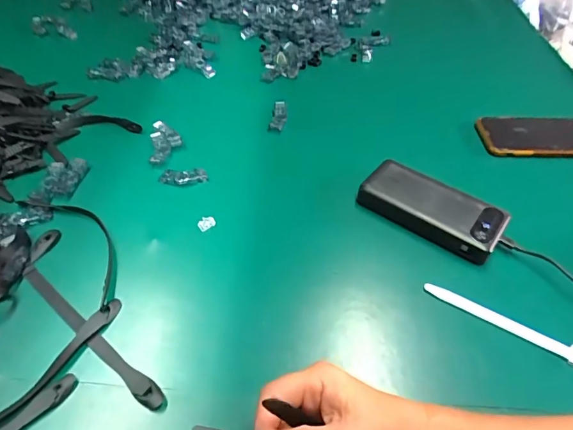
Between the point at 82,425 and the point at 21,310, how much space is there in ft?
0.46

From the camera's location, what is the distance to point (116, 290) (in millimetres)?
407

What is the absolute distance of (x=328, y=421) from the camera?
266 mm

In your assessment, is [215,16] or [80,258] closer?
[80,258]

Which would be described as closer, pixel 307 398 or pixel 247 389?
pixel 307 398

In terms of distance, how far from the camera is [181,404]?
1.116 ft

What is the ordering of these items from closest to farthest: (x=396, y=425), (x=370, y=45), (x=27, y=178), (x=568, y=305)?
(x=396, y=425), (x=568, y=305), (x=27, y=178), (x=370, y=45)

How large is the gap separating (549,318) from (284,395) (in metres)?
0.31

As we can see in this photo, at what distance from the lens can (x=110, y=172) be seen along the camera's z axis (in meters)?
0.53

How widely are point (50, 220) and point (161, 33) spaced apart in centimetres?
50.1

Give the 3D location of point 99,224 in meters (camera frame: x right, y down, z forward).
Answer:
(-0.211, 0.010, 0.469)

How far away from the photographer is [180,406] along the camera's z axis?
0.34 meters

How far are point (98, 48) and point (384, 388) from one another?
37.96 inches

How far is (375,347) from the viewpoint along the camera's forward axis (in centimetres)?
37.2

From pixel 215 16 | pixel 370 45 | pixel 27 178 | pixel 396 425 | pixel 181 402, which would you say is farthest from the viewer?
pixel 215 16

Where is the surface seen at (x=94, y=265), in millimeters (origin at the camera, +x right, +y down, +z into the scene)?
(-195, 51, 422)

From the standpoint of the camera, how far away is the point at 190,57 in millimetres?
734

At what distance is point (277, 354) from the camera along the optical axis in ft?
1.20

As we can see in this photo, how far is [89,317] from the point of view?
1.263ft

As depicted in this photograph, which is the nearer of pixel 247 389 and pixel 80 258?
pixel 247 389

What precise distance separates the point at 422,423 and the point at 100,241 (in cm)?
35.7

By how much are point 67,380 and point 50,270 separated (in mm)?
126

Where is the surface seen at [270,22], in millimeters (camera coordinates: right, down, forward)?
(-31, -388, 831)
